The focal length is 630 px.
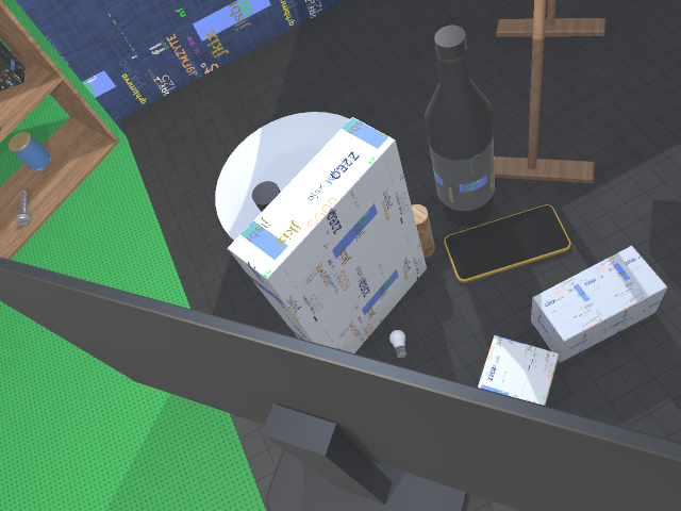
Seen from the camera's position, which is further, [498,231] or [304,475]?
[498,231]

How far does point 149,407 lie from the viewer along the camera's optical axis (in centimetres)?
152.4

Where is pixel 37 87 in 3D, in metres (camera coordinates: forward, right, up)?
(1.734, -0.832, 0.461)

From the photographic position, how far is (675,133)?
852mm

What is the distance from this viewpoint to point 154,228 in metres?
1.787

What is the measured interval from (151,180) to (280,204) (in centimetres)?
50.4

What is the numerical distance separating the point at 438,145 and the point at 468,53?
357mm

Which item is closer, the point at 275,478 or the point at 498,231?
the point at 275,478

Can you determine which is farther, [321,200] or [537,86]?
[537,86]

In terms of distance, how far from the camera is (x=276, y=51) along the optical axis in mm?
1111

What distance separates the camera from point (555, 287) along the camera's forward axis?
2.336 feet

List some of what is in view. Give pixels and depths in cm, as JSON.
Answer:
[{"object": "bottle", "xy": [460, 135], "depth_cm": 69.5}, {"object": "bulb", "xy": [398, 342], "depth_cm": 78.3}, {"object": "box", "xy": [337, 241], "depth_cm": 62.6}]

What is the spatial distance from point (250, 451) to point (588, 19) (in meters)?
0.800

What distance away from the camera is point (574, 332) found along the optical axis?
2.242 feet

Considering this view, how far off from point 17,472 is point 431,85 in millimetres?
1325

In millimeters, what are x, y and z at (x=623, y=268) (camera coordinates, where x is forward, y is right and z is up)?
(705, 315, -15)

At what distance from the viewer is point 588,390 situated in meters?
0.720

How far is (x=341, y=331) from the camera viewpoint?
741 millimetres
